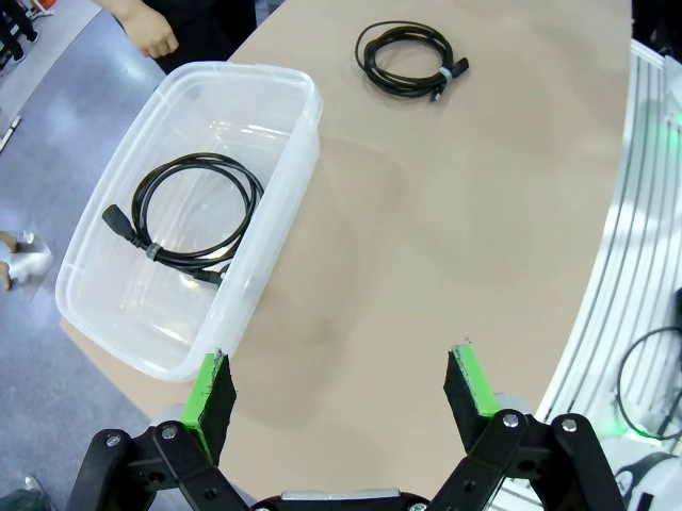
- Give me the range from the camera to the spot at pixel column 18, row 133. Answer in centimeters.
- Around 204 cm.
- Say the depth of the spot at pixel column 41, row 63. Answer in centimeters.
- It's about 226 cm away.
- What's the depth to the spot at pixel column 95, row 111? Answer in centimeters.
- I'd say 189 cm.
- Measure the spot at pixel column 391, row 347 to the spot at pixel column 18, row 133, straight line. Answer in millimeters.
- About 3130 mm apart.
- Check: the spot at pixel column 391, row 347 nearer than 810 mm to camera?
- Yep.
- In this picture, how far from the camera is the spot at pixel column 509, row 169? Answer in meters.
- It's roughly 0.43 m from the lens.
